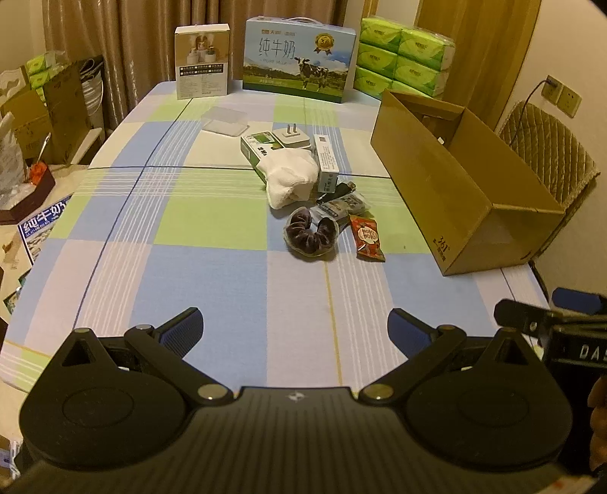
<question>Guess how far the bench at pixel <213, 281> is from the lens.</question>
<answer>around 0.300 m</answer>
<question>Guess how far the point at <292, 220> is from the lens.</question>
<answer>around 0.330 m</answer>
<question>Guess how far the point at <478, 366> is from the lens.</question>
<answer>around 0.061 m</answer>
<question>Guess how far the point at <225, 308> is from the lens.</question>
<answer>around 0.281 m</answer>
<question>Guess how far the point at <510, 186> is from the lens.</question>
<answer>around 0.398 m</answer>
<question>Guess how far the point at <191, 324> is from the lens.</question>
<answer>around 0.118 m</answer>
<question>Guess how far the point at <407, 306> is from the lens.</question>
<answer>around 0.307 m</answer>
